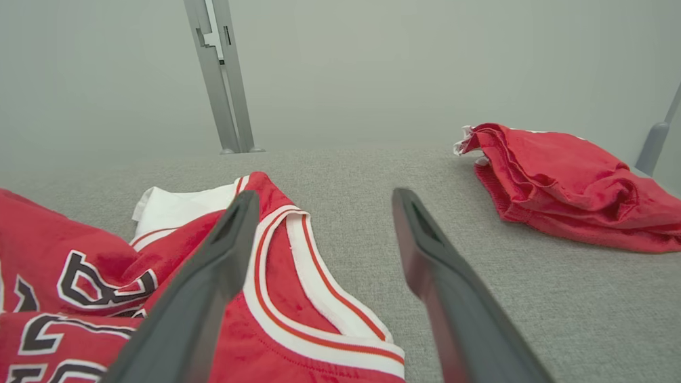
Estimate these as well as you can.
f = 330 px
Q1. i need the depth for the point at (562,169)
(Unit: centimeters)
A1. 29.8 cm.

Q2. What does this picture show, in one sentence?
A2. Two dark gripper fingers reach over a grey surface with a red and white jersey spread out on the left and a crumpled red cloth on the right.

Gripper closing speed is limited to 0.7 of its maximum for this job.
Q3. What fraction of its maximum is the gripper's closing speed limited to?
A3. 0.7 of maximum

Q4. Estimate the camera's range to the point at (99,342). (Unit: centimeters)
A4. 16.6 cm.

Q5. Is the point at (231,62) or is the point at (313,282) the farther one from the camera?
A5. The point at (231,62).

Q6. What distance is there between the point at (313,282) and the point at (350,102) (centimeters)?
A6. 55.0 cm.

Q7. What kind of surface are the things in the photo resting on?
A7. A flat grey, fabric-like surface

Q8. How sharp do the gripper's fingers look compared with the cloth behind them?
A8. The fingers are blurry, while the cloth behind them looks sharper.

